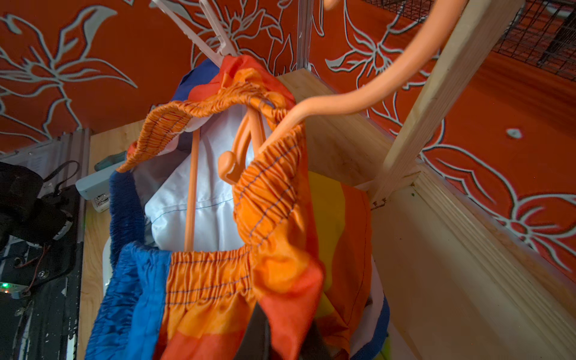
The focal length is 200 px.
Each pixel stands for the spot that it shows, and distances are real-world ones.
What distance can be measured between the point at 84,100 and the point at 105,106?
0.043 meters

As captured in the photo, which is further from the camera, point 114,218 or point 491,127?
point 491,127

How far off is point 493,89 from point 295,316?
507 millimetres

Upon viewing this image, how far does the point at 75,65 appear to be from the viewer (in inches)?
19.49

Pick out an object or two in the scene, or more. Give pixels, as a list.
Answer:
- whitish peg (196, 39)
- orange hanger (358, 97)

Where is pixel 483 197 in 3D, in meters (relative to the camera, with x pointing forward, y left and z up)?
(0.425, -0.427, -0.043)

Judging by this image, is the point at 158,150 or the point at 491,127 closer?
the point at 158,150

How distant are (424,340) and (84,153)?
81.2 centimetres

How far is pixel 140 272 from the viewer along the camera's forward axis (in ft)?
0.534

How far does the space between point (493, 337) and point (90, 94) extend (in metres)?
0.956

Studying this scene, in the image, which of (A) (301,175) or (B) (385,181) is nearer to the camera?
(A) (301,175)

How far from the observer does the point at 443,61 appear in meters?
0.198

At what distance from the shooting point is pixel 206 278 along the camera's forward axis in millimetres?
141

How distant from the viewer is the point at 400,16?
0.451m

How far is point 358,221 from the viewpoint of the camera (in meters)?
0.249

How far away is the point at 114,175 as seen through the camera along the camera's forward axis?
0.760ft

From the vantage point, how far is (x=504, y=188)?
39.1 cm

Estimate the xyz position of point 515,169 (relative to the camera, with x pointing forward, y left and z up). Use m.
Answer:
(0.367, -0.427, 0.009)
